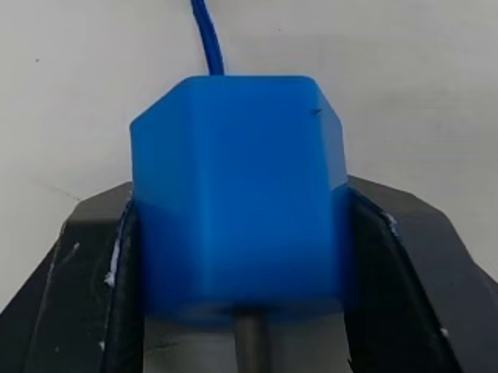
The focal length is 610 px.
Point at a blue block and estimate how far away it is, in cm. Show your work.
Position in the image: (235, 154)
Opposite edges: (234, 76), (246, 304)
Size in the image = sqrt((246 - 234)**2 + (304 - 76)**2) = 228 px
True size ~ 2.8 cm
Distance = focal length * true size / size in the image = 610 * 2.8 / 228 = 7.5 cm
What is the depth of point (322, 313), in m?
0.08
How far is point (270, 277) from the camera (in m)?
0.07
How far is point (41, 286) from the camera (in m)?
0.07
